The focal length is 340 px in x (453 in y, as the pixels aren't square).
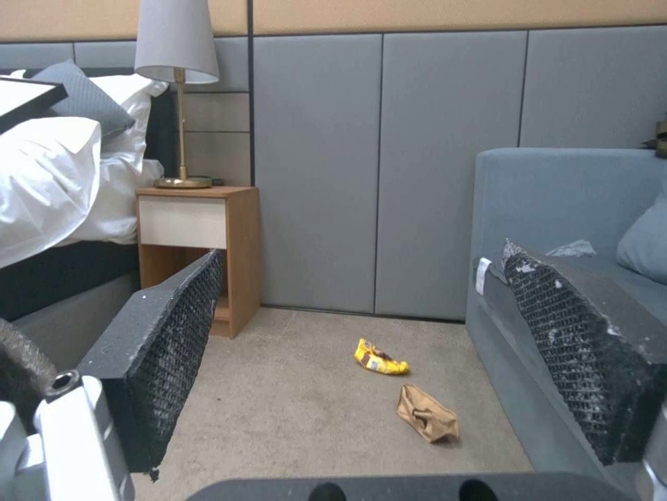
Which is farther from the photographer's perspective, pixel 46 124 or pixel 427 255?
pixel 427 255

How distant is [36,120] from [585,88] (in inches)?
66.58

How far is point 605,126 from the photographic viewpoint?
1120 mm

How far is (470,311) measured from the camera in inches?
48.88

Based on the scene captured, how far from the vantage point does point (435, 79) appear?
1.188 metres

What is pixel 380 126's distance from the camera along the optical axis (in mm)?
1249

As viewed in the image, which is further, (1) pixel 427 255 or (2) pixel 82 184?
(1) pixel 427 255

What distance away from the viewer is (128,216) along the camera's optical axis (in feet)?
3.799

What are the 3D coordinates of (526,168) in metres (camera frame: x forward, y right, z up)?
(1.025, 0.589, 0.189)

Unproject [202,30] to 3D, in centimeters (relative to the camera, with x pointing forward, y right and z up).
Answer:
(123.8, -48.8, 61.1)

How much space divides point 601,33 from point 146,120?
1612 mm

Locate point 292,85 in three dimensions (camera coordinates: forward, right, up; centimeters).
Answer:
(129.7, -16.0, 48.0)

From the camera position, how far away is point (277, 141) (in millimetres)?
1340

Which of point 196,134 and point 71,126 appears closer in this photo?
point 71,126

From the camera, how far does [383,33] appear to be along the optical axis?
3.984 ft

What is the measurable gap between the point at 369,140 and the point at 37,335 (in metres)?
1.091

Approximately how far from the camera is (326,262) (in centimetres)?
138.0

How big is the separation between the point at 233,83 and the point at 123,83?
430 mm

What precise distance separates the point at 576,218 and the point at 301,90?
980 millimetres

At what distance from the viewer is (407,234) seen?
4.247 ft

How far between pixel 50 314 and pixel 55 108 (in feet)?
1.560
